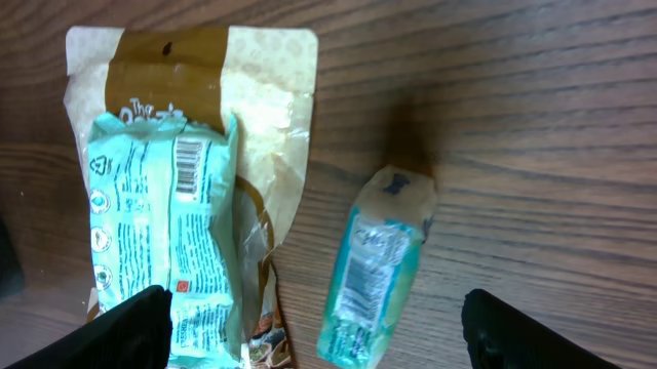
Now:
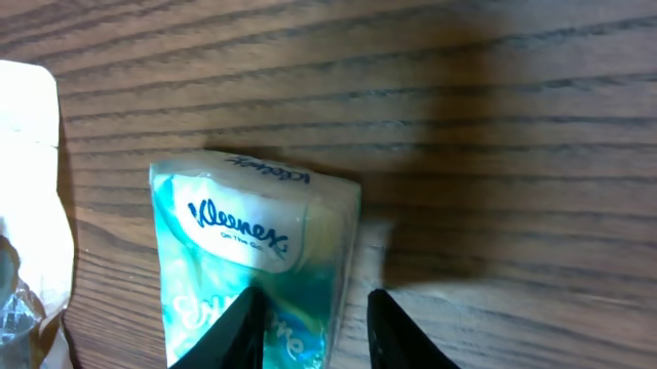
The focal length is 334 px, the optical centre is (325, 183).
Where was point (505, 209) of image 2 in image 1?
out of view
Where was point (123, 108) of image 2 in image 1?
[381, 56]
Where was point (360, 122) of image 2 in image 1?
[616, 42]
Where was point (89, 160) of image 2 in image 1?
[336, 106]
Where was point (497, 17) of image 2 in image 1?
out of view
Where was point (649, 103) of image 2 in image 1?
out of view
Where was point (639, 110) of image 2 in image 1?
out of view
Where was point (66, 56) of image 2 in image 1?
[332, 20]
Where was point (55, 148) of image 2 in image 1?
[311, 96]
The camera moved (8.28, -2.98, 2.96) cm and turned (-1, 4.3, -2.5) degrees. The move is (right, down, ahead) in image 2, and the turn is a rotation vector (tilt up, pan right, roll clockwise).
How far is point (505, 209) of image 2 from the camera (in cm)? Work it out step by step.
Same point in image 1: out of view, so can't triangulate
Depth ≈ 8.5 cm
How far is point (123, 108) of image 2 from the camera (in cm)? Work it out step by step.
Same point in image 1: (381, 56)
Lens distortion: small
Without the rotation = (381, 56) rotated by (1, -4.3, 2.5) degrees = (361, 53)
Disparity in x = 361 - 123 = 238 px
Pixels from centre = 361 - 325 = 36 px
Depth = (focal length * move right - pixels from centre * move ahead) / disparity = (334 * 8.28 - 36 * 2.96) / 238 = (2765.52 - 106.56) / 238 = 2658.96 / 238 = 11.2 cm
